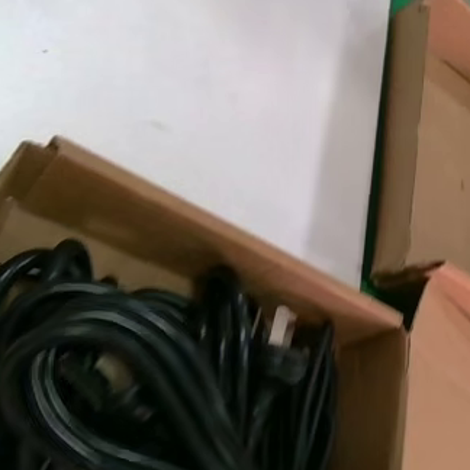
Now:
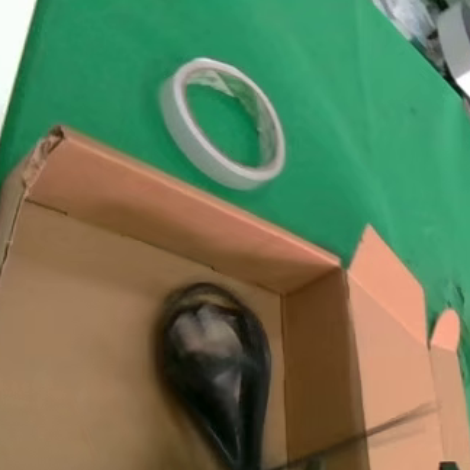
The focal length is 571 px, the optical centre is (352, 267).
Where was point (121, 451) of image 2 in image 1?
[445, 168]
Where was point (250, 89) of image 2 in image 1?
out of view
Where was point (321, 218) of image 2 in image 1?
out of view
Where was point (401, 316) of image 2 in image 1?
out of view
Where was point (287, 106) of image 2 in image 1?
out of view
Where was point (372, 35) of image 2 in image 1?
out of view
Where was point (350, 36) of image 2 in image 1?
out of view
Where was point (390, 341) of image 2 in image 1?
out of view
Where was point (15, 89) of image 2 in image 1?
out of view
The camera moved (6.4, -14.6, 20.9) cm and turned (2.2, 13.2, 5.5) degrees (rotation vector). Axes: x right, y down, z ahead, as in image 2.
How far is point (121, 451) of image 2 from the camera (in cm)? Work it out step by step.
Same point in image 1: (445, 168)
Lens distortion: small
Without the rotation = (445, 168) rotated by (-2.2, -13.2, -5.5) degrees = (304, 189)
Shift in y = 189 − 451 = -262 px
Pixels from centre = 189 − 267 = -78 px
Depth = (focal length × move down − pixels from centre × move ahead) / shift = (571 × (-14.6) − (-78) × 20.9) / (-262) = (-8336.6 − (-1630.2)) / (-262) = -6706.4 / (-262) = 25.6 cm
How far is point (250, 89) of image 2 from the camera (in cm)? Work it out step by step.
Same point in image 1: out of view, so can't triangulate
Depth ≈ 40.6 cm
